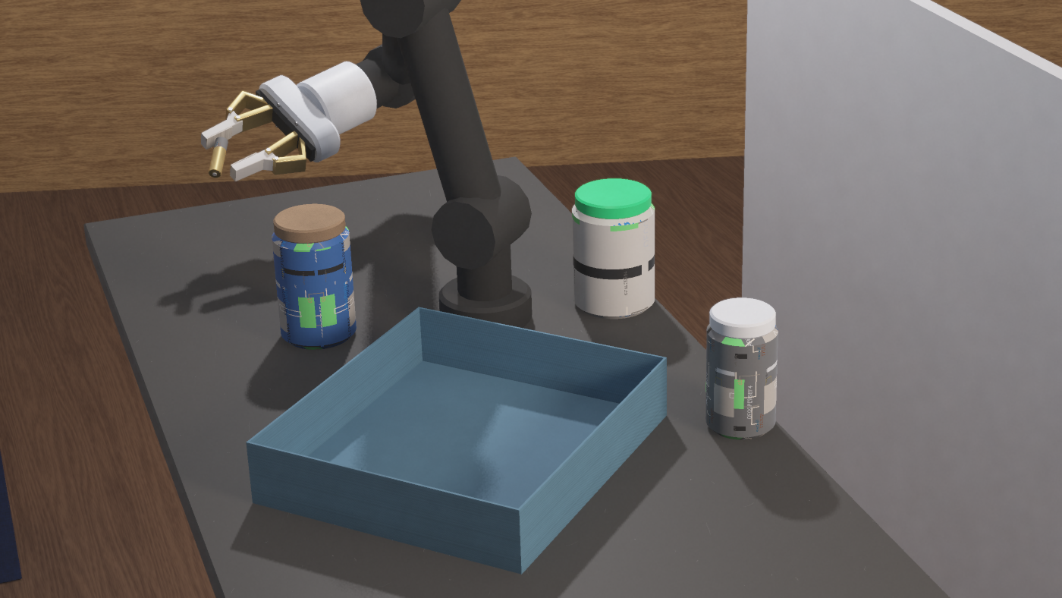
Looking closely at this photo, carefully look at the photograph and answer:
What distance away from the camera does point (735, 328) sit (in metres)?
1.758

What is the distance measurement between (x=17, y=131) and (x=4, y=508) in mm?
1780

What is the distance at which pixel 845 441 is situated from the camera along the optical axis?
97.45 inches

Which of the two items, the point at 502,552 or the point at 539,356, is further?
the point at 539,356

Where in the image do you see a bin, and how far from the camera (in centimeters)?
(460,436), 182.5 centimeters

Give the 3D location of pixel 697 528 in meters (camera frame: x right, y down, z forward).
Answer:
(0.145, 0.200, 1.673)

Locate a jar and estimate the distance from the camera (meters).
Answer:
(614,248), 2.010 meters

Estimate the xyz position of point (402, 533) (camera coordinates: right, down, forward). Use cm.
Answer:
(-11.1, 20.2, 166.1)

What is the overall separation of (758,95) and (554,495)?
1.039 metres

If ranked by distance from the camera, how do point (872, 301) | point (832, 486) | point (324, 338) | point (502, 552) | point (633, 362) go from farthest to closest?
point (872, 301)
point (324, 338)
point (633, 362)
point (832, 486)
point (502, 552)

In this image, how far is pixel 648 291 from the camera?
2051 millimetres

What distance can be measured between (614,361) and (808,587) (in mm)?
358

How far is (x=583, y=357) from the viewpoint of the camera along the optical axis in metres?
1.873

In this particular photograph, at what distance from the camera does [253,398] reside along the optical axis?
1914 millimetres

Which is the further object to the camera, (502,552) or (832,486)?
(832,486)

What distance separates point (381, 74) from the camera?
2.227 metres

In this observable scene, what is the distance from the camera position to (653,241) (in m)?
2.040

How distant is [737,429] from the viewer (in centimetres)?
179.9

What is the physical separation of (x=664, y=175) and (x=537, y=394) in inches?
113.28
